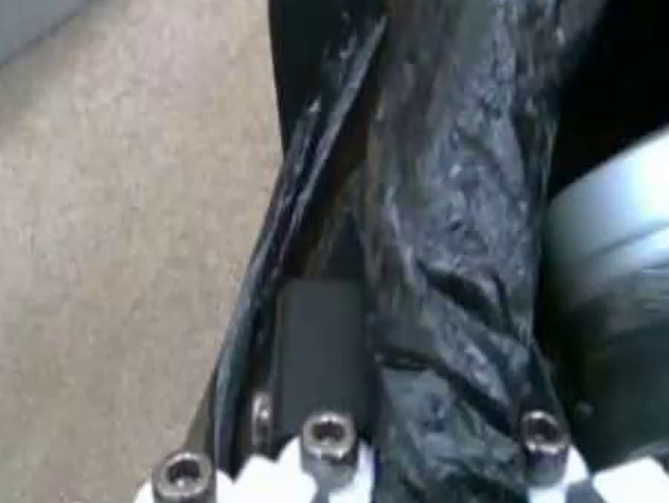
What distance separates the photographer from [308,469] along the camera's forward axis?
0.095m

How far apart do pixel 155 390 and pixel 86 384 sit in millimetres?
45

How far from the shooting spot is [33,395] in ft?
1.553

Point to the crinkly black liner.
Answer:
(455, 222)

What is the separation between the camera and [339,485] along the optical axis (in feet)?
0.311

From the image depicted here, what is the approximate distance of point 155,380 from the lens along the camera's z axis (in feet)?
1.622

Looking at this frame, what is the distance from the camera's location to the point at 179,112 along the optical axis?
601mm

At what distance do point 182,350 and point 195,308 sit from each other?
27 mm

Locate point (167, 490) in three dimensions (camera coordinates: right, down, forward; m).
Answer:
(-0.021, 0.023, 0.091)

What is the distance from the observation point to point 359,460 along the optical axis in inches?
3.82

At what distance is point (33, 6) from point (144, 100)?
0.334ft

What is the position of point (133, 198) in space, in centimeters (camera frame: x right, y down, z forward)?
(-15.5, -3.0, 55.5)

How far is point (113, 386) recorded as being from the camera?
1.599ft

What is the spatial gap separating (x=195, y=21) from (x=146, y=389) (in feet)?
0.907

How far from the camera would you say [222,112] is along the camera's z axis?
0.610 metres
